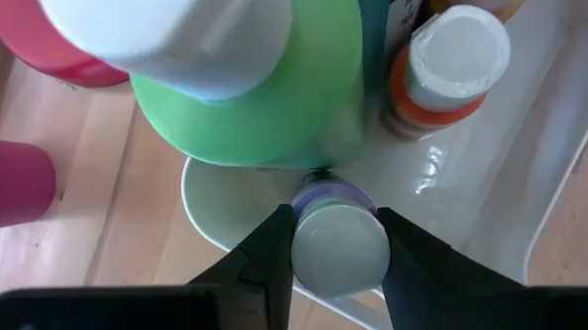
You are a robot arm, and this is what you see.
Depth-wise, of the spot at (305,266) and the spot at (51,123), the nearer is the spot at (305,266).
Depth-wise, of the spot at (397,322) and the spot at (0,55), the nearer is the spot at (397,322).
In terms of distance to the camera, between the spot at (450,17) and the spot at (96,174) the larger belongs to the spot at (96,174).
Going straight from the spot at (305,266) to the spot at (96,174) covers twenty-one centimetres.
The estimated depth of the spot at (381,277) from the camera is nine centimetres.
